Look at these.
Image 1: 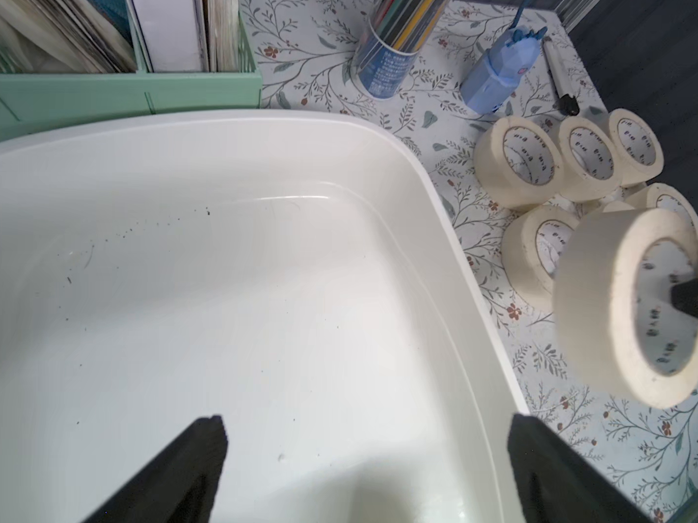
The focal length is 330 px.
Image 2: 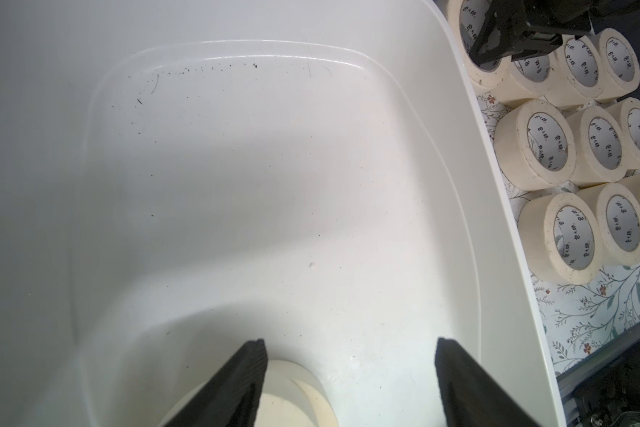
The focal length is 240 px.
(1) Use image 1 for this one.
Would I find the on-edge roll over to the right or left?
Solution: right
